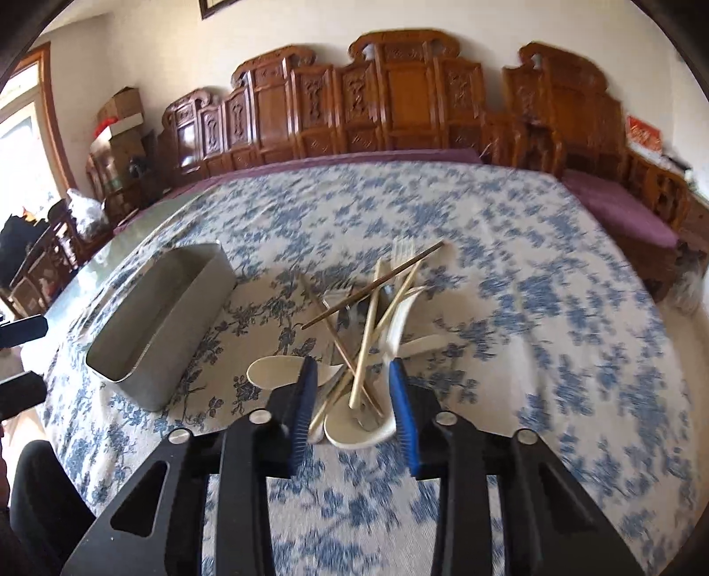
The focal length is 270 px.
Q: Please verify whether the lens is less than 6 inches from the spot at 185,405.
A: No.
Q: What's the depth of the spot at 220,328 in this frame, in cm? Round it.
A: Around 27 centimetres.
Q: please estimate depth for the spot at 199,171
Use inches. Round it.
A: 57 inches or so.
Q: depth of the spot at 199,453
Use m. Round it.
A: It's roughly 0.06 metres from the lens.
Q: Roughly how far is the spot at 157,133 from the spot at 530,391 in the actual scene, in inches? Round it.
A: About 95 inches apart.
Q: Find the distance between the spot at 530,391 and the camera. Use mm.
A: Depth: 170 millimetres.
